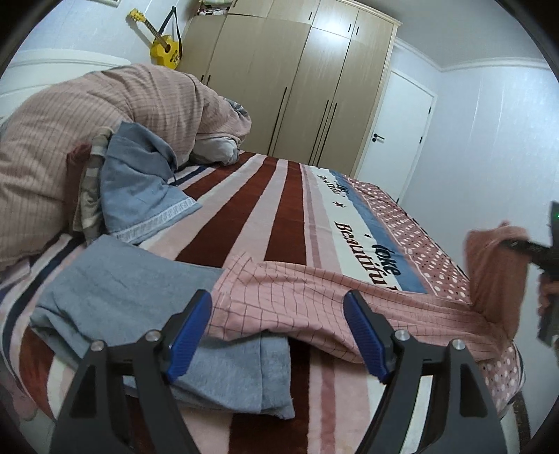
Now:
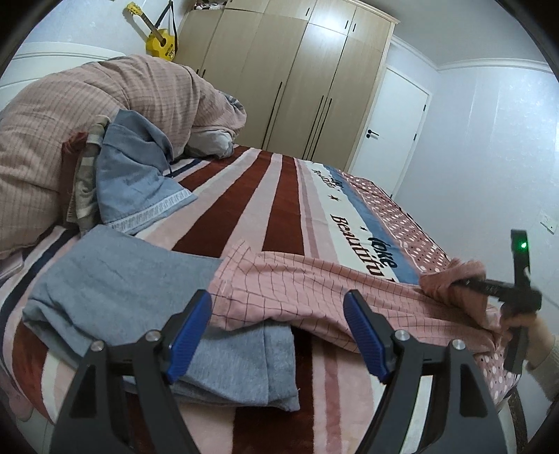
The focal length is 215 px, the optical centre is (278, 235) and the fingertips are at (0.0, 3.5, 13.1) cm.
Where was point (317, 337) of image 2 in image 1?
[315, 348]
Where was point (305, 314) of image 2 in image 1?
[301, 326]
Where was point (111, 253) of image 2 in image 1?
[115, 263]
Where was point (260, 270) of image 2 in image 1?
[260, 281]
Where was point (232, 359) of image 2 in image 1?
[229, 368]
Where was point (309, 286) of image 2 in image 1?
[309, 296]
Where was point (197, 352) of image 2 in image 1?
[196, 359]
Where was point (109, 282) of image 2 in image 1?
[113, 291]
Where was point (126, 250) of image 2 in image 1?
[130, 260]
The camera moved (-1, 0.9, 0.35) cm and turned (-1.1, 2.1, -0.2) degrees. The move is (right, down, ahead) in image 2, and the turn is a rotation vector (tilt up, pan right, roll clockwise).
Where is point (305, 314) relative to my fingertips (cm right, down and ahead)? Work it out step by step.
In image 1: (301, 326)
Lens distortion: small
Without the rotation = (301, 326) rotated by (1.1, -2.1, 0.2) degrees = (293, 321)
Shift in x = 293 − 305 = -12 px
Pixels from centre = 293 − 278 = 15 px
Depth = (focal length × move right − pixels from centre × move ahead) / shift = (215 × (-1) − 15 × 0.35) / (-12) = (-215 − 5.25) / (-12) = -220.25 / (-12) = 18.4 cm
Right of the camera ≈ 2.4 cm
Down from the camera ≈ 7.2 cm
From the fingertips = (right, down, depth) − fingertips = (2.4, 7.2, 18.4) − (0.0, 3.5, 13.1) = (2.4, 3.7, 5.3) cm
Between the fingers? no
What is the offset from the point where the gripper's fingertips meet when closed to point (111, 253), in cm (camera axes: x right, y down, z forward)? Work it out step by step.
In image 1: (115, 263)
Lens distortion: too large to triangulate
Estimated depth ≈ 20.3 cm
Right of the camera ≈ -20.4 cm
Down from the camera ≈ 2.2 cm
From the fingertips = (right, down, depth) − fingertips = (-20.4, 2.2, 20.3) − (0.0, 3.5, 13.1) = (-20.4, -1.3, 7.2) cm
Between the fingers? no
